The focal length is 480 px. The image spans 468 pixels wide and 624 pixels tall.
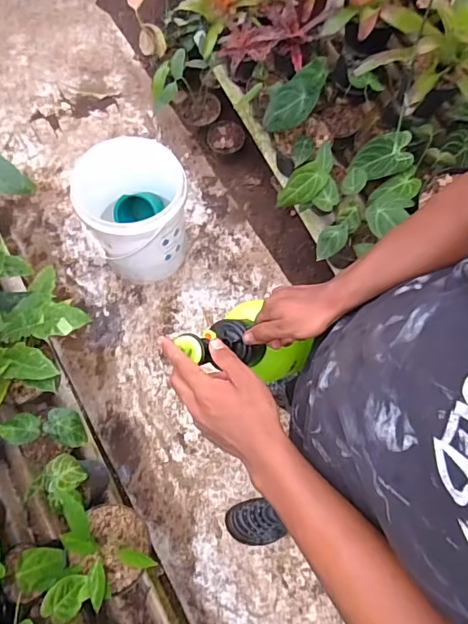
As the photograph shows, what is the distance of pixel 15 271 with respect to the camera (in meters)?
1.128

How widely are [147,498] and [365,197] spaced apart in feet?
3.466

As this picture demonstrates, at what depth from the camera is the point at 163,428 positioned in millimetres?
1417

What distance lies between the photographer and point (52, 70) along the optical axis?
200.3 centimetres

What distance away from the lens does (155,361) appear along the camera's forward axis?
4.950 feet

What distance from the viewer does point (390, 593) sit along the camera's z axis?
358mm

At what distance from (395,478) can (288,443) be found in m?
0.130

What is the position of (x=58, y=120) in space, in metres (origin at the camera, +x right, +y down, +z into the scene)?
(-0.699, -0.761, 1.893)

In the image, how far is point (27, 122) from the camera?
184.6cm

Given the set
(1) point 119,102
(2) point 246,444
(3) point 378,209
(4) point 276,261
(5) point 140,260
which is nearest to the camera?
(2) point 246,444

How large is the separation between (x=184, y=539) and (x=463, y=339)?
119.5cm

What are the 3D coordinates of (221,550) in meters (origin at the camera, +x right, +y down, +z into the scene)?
(-0.033, 0.653, 1.301)

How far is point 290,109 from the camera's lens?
1302 millimetres

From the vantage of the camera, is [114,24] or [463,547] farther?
[114,24]

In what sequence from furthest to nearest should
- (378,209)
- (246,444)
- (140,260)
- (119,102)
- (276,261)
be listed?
(119,102) → (276,261) → (140,260) → (378,209) → (246,444)

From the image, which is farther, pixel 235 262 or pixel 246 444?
pixel 235 262

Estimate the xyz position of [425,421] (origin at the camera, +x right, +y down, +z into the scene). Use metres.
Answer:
(0.133, 0.076, 0.332)

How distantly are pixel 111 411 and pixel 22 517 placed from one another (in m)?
0.377

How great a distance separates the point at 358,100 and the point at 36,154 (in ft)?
3.927

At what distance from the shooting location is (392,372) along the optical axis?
0.383 m

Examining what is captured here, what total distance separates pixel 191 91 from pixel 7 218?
0.835 m

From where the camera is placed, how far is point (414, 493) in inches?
12.70

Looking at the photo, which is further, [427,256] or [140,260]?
[140,260]
